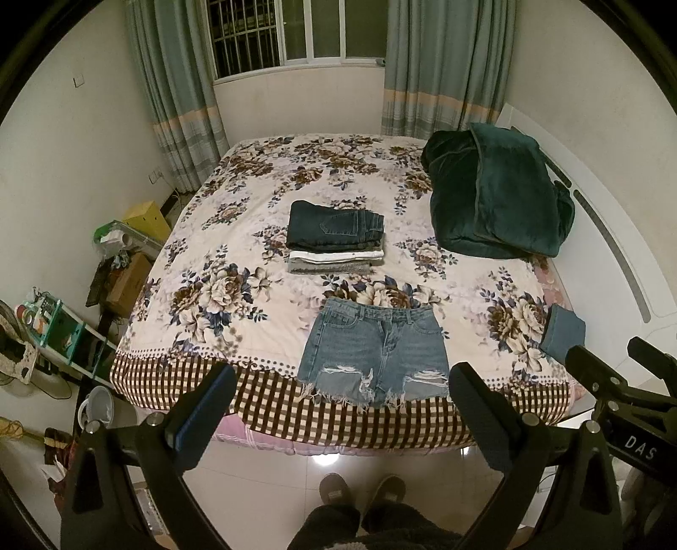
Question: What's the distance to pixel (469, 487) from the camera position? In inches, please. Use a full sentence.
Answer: Along the camera's viewing axis, pixel (469, 487) is 29.4 inches out.

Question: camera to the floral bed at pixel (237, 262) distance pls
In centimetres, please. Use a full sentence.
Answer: The floral bed at pixel (237, 262) has a depth from the camera of 91.0 centimetres.

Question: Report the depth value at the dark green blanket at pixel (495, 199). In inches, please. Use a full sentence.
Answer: From the viewpoint of this photo, the dark green blanket at pixel (495, 199) is 31.0 inches away.

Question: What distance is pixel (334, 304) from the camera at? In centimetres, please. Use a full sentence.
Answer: Measured from the camera, pixel (334, 304) is 79.2 centimetres away.

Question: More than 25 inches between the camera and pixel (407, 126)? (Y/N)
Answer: Y.

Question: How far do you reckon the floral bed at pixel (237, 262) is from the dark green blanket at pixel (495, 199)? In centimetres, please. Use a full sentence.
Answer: Between the floral bed at pixel (237, 262) and the dark green blanket at pixel (495, 199), the distance is 98.0 centimetres.

